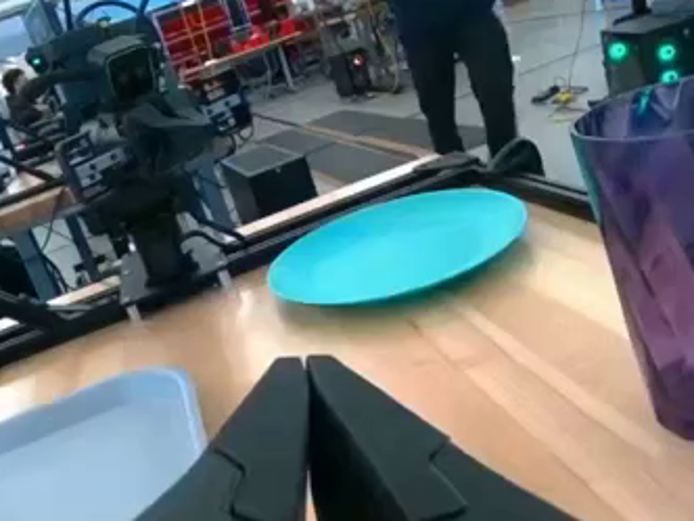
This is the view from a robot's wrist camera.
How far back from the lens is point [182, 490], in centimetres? roughly 6.2 cm
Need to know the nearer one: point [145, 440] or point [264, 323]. point [145, 440]
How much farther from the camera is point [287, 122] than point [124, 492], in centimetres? roughly 564.0 cm
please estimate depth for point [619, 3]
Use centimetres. roughly 435.2 cm
